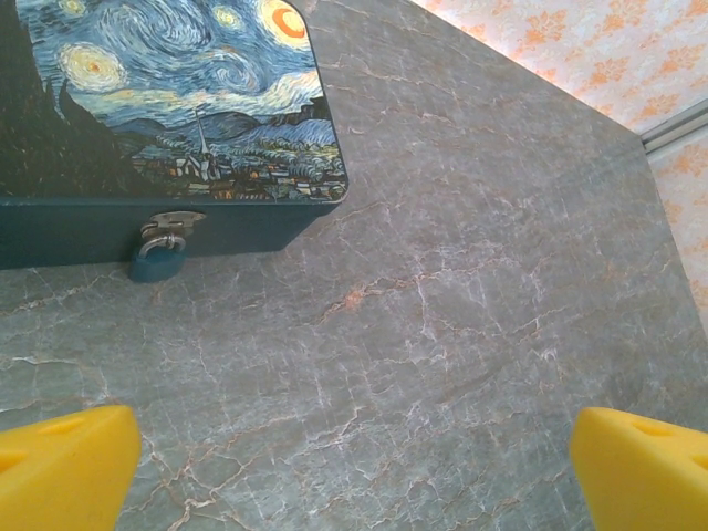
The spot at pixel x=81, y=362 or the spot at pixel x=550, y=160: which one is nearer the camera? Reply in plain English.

The spot at pixel x=81, y=362 is nearer.

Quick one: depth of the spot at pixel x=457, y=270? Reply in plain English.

It's 36.1 centimetres away.

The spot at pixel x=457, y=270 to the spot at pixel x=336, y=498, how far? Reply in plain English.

About 19.8 centimetres apart.

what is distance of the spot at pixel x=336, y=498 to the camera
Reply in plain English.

Its depth is about 24.6 centimetres.

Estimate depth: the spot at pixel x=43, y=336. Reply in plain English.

Roughly 19.9 centimetres from the viewpoint.

